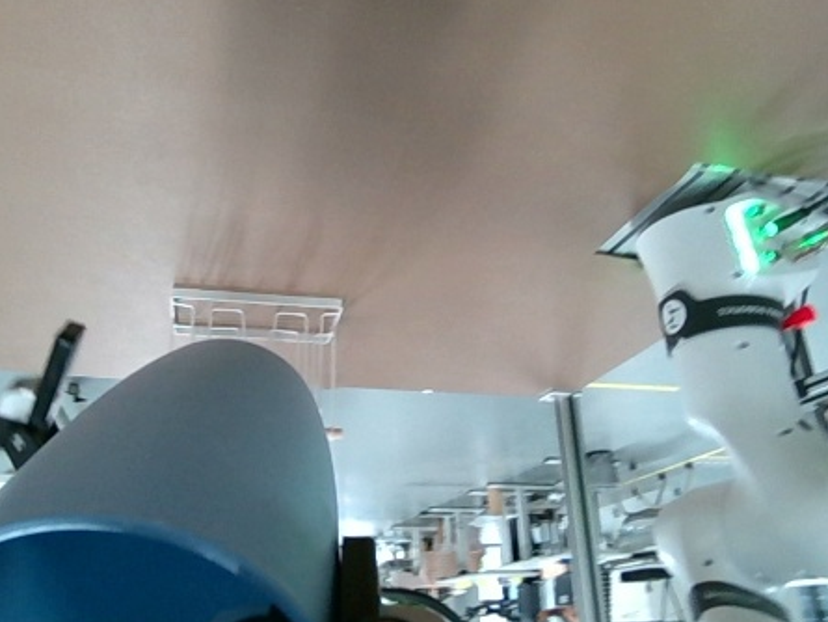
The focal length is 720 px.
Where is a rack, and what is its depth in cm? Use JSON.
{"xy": [257, 315], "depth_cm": 102.7}
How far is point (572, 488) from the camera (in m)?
1.537
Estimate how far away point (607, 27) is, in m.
0.556
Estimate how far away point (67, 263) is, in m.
0.889
